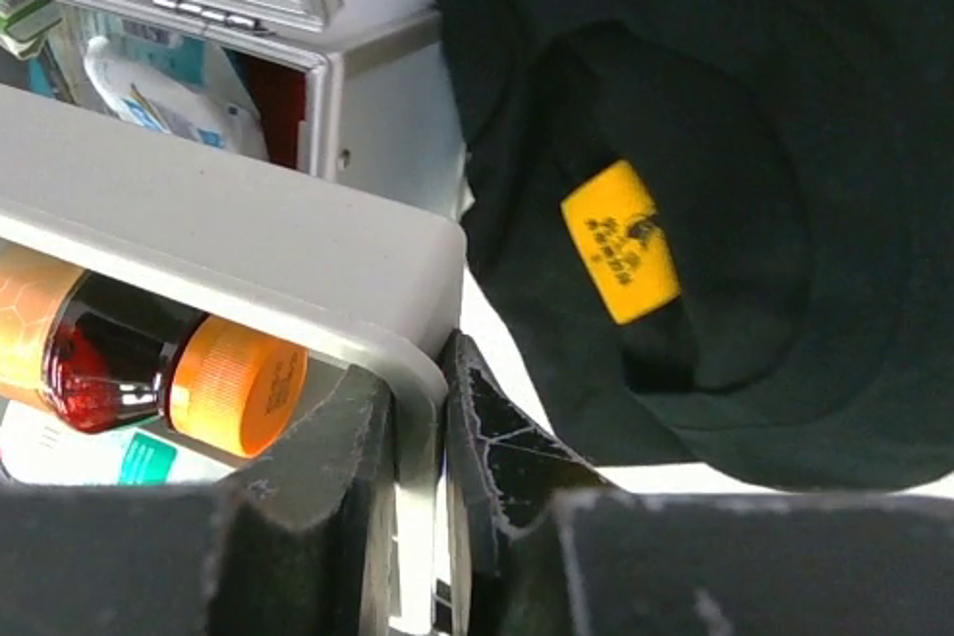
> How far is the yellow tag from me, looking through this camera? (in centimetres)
24.7
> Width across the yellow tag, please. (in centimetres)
2.6
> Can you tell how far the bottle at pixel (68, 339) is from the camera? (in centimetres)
14.7
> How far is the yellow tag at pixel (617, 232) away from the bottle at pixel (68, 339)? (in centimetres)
16.7
